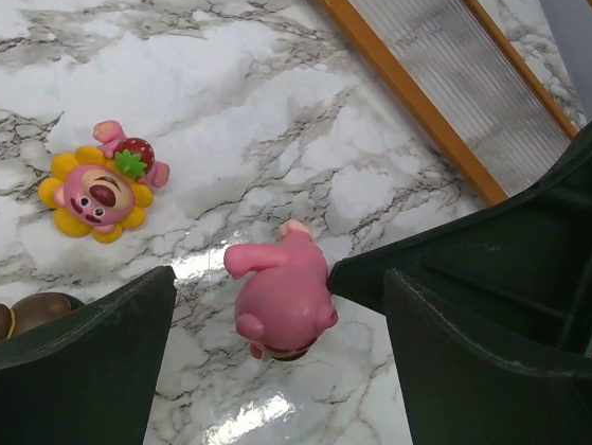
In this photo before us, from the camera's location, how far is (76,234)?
24.1 centimetres

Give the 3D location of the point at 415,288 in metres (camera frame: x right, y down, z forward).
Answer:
(0.035, 0.019, 0.121)

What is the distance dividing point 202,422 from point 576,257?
0.711ft

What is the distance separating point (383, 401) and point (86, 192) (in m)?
0.248

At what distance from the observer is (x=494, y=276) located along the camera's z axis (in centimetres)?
14.9

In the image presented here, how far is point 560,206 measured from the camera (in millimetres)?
138

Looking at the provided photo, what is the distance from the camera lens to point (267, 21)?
344 mm

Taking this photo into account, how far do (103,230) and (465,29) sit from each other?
426 millimetres

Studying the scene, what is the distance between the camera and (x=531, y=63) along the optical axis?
508mm

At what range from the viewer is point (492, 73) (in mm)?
456

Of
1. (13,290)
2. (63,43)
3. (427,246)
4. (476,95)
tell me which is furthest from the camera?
(476,95)

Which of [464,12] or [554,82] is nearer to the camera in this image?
[464,12]

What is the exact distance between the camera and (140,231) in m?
0.260

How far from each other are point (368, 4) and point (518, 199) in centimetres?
32.6

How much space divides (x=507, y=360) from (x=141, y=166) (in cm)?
20.7

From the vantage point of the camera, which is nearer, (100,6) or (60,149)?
(60,149)

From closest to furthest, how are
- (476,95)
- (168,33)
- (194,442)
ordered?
(194,442), (168,33), (476,95)

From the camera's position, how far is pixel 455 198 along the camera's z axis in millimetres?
391

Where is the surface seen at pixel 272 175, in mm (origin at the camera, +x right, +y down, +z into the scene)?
(-17, -35, 311)

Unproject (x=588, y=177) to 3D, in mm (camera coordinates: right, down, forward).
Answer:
(96, -15, 136)

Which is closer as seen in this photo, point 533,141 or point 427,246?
point 427,246

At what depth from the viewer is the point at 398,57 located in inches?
15.66

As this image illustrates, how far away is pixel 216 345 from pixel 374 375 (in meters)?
0.124
